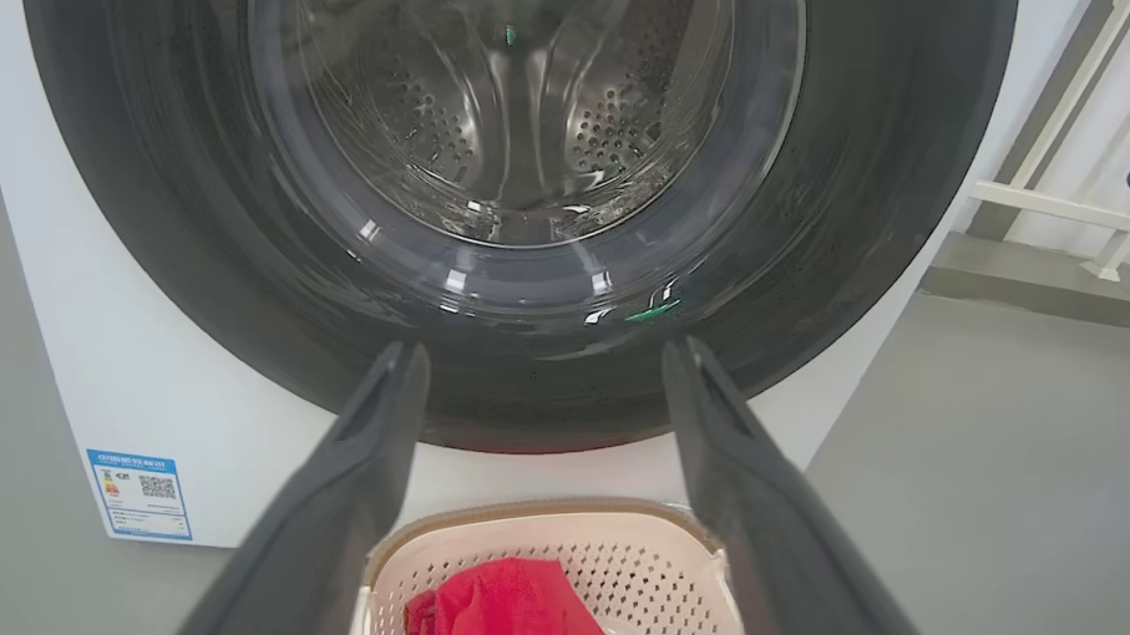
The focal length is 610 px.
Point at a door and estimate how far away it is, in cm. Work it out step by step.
Pixel: (870, 136)
Opposite edges: (64, 138), (982, 138)
Size in the image = 982 - 64 = 918 px
True size: about 47.5 cm
Distance = focal length * true size / size in the image = 610 * 47.5 / 918 = 31.6 cm
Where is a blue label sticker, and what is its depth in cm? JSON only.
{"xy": [141, 494], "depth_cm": 48.5}
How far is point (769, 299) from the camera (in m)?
0.373
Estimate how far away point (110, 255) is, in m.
0.371
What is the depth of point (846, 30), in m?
0.304
